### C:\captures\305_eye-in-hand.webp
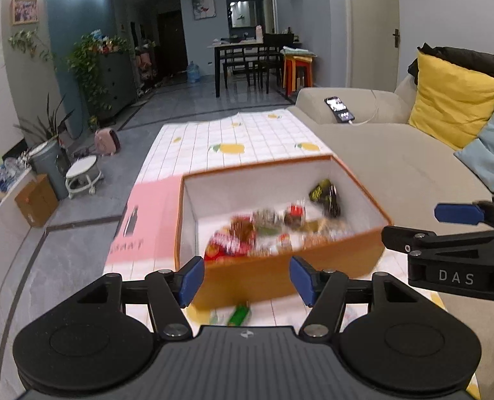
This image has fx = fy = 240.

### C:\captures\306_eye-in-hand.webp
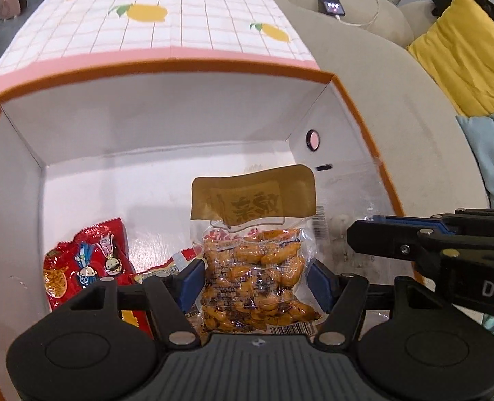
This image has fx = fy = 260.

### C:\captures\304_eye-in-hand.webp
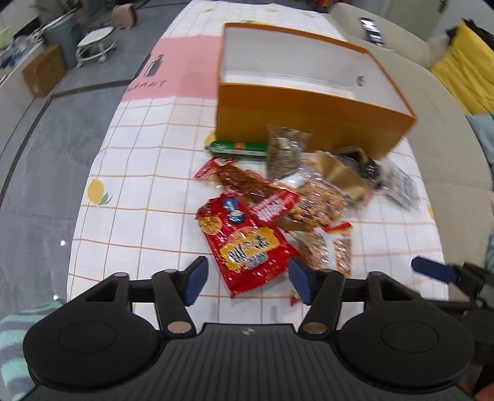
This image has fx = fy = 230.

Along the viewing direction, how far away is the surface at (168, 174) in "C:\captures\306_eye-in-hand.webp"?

9.7 inches

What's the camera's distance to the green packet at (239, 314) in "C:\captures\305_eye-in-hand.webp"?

12.0 inches

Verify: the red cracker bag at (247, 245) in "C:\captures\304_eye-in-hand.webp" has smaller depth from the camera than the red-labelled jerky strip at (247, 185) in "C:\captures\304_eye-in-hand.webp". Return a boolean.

true

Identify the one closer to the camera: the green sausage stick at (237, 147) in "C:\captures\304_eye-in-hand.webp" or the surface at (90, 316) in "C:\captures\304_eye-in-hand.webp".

the surface at (90, 316) in "C:\captures\304_eye-in-hand.webp"

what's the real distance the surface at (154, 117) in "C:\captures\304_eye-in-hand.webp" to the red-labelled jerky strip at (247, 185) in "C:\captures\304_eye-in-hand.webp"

8.2 inches

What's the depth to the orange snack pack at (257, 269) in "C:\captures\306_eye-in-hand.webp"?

5.3 inches

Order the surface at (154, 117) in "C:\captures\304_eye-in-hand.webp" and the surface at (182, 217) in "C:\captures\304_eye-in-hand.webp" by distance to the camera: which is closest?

the surface at (182, 217) in "C:\captures\304_eye-in-hand.webp"

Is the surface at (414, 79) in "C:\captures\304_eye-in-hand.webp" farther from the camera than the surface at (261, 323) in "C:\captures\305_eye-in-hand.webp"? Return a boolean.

true

